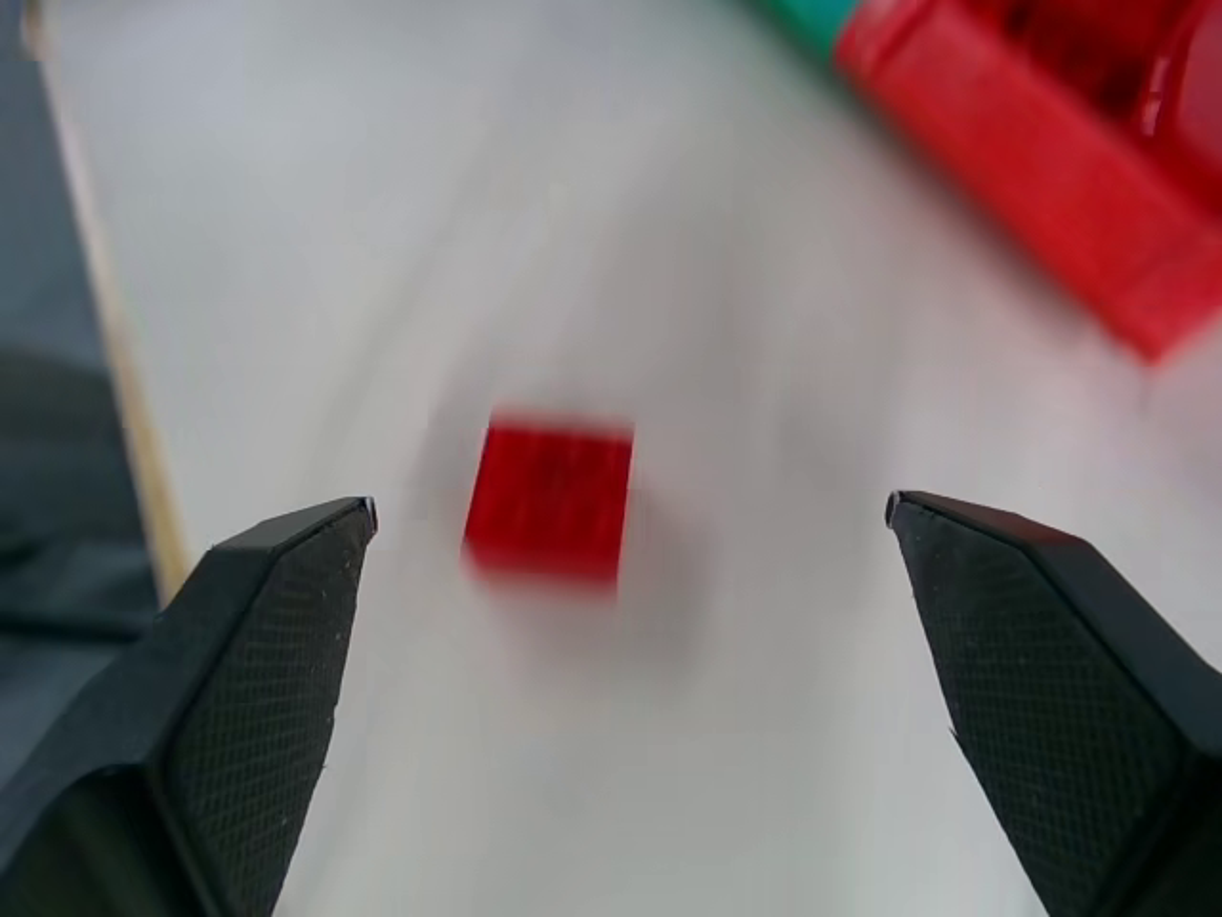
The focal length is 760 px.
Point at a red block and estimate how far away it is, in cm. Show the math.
Pixel: (548, 501)
Edges: (539, 576), (557, 422)
Size in pixels = sqrt((557 - 539)**2 + (576 - 422)**2) = 155 px
Actual size ~ 3.2 cm
Distance = focal length * actual size / size in pixels = 760 * 3.2 / 155 = 15.7 cm
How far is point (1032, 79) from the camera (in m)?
0.18
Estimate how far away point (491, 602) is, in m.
0.16
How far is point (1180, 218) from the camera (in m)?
0.16
